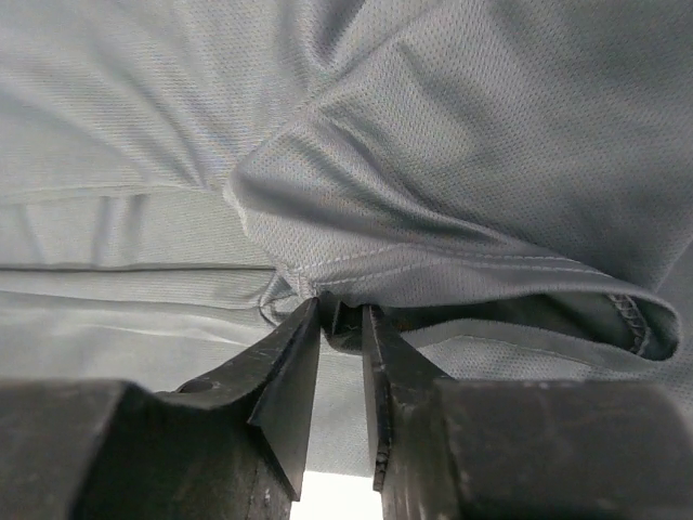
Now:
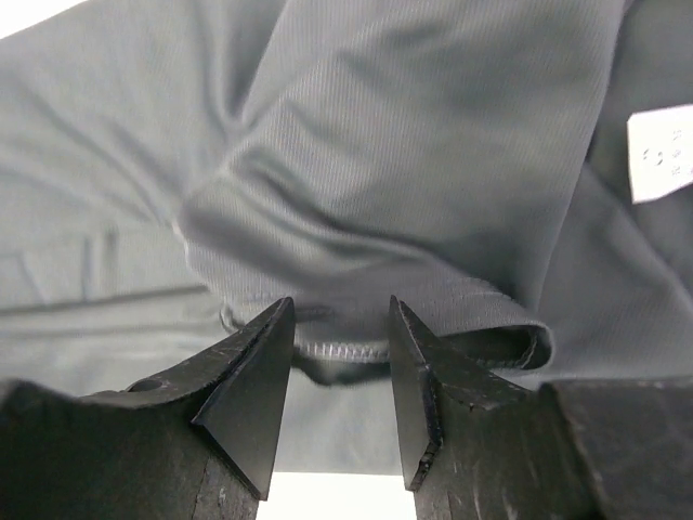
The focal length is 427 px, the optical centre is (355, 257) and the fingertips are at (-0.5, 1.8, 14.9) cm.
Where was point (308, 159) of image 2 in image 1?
[407, 120]
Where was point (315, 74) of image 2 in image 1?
[446, 15]
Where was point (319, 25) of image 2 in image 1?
out of view
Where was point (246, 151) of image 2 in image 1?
[331, 103]
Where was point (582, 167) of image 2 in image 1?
out of view
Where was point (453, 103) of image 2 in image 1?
[604, 70]
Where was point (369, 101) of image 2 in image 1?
[504, 55]
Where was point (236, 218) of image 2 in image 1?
[304, 182]
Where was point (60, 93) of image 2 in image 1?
[94, 14]
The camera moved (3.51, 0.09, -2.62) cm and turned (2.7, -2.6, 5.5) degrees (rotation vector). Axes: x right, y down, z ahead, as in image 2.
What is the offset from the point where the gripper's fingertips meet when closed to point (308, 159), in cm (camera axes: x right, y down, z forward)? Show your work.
Match in image 1: (407, 120)
Lens distortion: small
Without the rotation = (407, 120) rotated by (-2.7, 2.6, -5.5) degrees = (414, 136)
Shift in x = 414 - 308 = 106 px
Pixels from centre = 414 - 355 = 59 px
Depth = (focal length · move right - pixels from centre · move ahead) / shift = (427 · 3.51 - 59 · (-2.62)) / 106 = (1498.77 - (-154.58)) / 106 = 1653.35 / 106 = 15.6 cm
Right of the camera = (x - centre x) · depth / focal length = (308 - 355) · 15.6 / 427 = -1.7 cm
Down from the camera = (y - centre y) · depth / focal length = (159 - 257) · 15.6 / 427 = -3.6 cm
From the fingertips = (right, down, depth) - fingertips = (-1.7, -3.6, 15.6) - (-0.5, 1.8, 14.9) = (-1.2, -5.4, 0.7) cm
If I closed now, would that point be between the fingertips? no
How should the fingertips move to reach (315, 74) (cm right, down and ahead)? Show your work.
Match in image 1: (446, 15)
Lens distortion: small
Without the rotation = (446, 15) rotated by (-2.7, 2.6, -5.5) degrees = (441, 30)
Shift in x = 441 - 315 = 126 px
Pixels from centre = 441 - 355 = 86 px
Depth = (focal length · move right - pixels from centre · move ahead) / shift = (427 · 3.51 - 86 · (-2.62)) / 126 = (1498.77 - (-225.32)) / 126 = 1724.09 / 126 = 13.7 cm
Right of the camera = (x - centre x) · depth / focal length = (315 - 355) · 13.7 / 427 = -1.3 cm
Down from the camera = (y - centre y) · depth / focal length = (74 - 257) · 13.7 / 427 = -5.9 cm
From the fingertips = (right, down, depth) - fingertips = (-1.3, -5.9, 13.7) - (-0.5, 1.8, 14.9) = (-0.8, -7.7, -1.2) cm
If I closed now, would that point be between the fingertips? no
